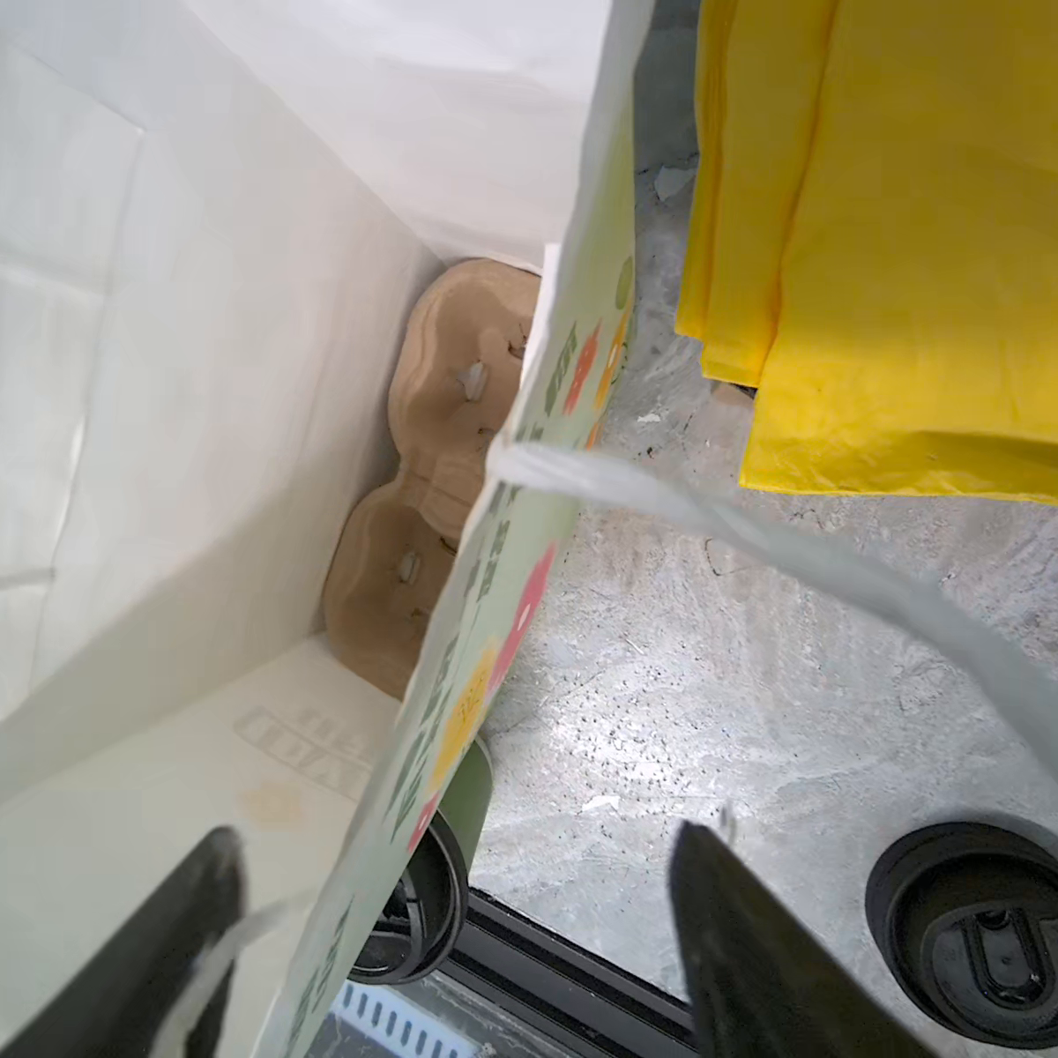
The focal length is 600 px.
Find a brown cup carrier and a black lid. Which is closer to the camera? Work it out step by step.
Brown cup carrier: at (468, 328), depth ~ 30.7 cm
Black lid: at (991, 931), depth ~ 26.3 cm
Comparison: 26.3 < 30.7
Closer to the camera: black lid
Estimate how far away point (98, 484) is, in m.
0.173
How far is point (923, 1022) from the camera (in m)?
0.300
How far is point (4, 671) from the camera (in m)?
0.165
